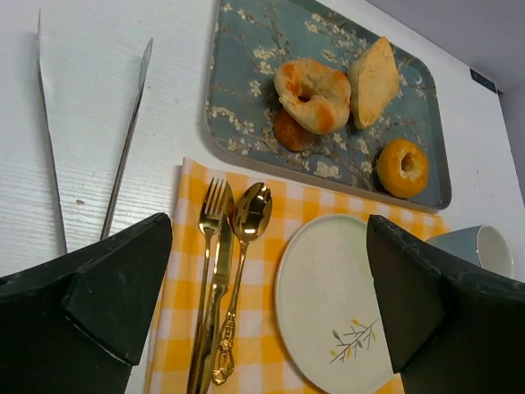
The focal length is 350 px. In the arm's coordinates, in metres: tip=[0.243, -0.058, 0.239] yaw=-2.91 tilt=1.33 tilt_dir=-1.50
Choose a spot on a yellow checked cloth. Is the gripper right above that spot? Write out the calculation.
Yellow checked cloth: pixel (265, 369)
Spot straight below the gripper: (144, 279)
Error right in the picture ≈ 0.130 m
Error up in the picture ≈ -0.080 m
Picture right, in the arm's axes = (cos(yaw), sin(yaw)) = (cos(-2.91), sin(-2.91)) = (-0.973, -0.230)
Picture up, in the arm's axes = (-sin(yaw), cos(yaw)) = (0.230, -0.973)
Move = error right · picture right + error up · picture up = 0.130 · (-0.973, -0.230) + (-0.080) · (0.230, -0.973) = (-0.145, 0.048) m
New position = tip + move = (0.243, -0.058) + (-0.145, 0.048) = (0.098, -0.010) m
Length of the move = √((-0.145)² + 0.048²) = 0.153 m
Lined up (within 0.02 m)? 0.153 ≥ 0.02, so no
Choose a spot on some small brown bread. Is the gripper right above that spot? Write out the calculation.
Small brown bread: pixel (291, 134)
Spot straight below the gripper: (144, 279)
Error right in the picture ≈ 0.149 m
Error up in the picture ≈ 0.188 m
Picture right, in the arm's axes = (cos(yaw), sin(yaw)) = (cos(-2.91), sin(-2.91)) = (-0.973, -0.230)
Picture up, in the arm's axes = (-sin(yaw), cos(yaw)) = (0.230, -0.973)
Move = error right · picture right + error up · picture up = 0.149 · (-0.973, -0.230) + 0.188 · (0.230, -0.973) = (-0.102, -0.217) m
New position = tip + move = (0.243, -0.058) + (-0.102, -0.217) = (0.141, -0.275) m
Length of the move = √((-0.102)² + (-0.217)²) = 0.240 m
Lined up (within 0.02 m)? 0.240 ≥ 0.02, so no
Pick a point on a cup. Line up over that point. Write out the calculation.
Cup: pixel (480, 245)
Spot straight below the gripper: (144, 279)
Error right in the picture ≈ 0.394 m
Error up in the picture ≈ 0.059 m
Picture right, in the arm's axes = (cos(yaw), sin(yaw)) = (cos(-2.91), sin(-2.91)) = (-0.973, -0.230)
Picture up, in the arm's axes = (-sin(yaw), cos(yaw)) = (0.230, -0.973)
Move = error right · picture right + error up · picture up = 0.394 · (-0.973, -0.230) + 0.059 · (0.230, -0.973) = (-0.370, -0.148) m
New position = tip + move = (0.243, -0.058) + (-0.370, -0.148) = (-0.127, -0.206) m
Length of the move = √((-0.370)² + (-0.148)²) = 0.399 m
Lined up before the move (within 0.02 m)? 0.399 ≥ 0.02, so no
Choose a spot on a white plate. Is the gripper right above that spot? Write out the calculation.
White plate: pixel (325, 299)
Spot straight below the gripper: (144, 279)
Error right in the picture ≈ 0.207 m
Error up in the picture ≈ -0.009 m
Picture right, in the arm's axes = (cos(yaw), sin(yaw)) = (cos(-2.91), sin(-2.91)) = (-0.973, -0.230)
Picture up, in the arm's axes = (-sin(yaw), cos(yaw)) = (0.230, -0.973)
Move = error right · picture right + error up · picture up = 0.207 · (-0.973, -0.230) + (-0.009) · (0.230, -0.973) = (-0.203, -0.039) m
New position = tip + move = (0.243, -0.058) + (-0.203, -0.039) = (0.040, -0.097) m
Length of the move = √((-0.203)² + (-0.039)²) = 0.207 m
Lined up (within 0.02 m)? 0.207 ≥ 0.02, so no
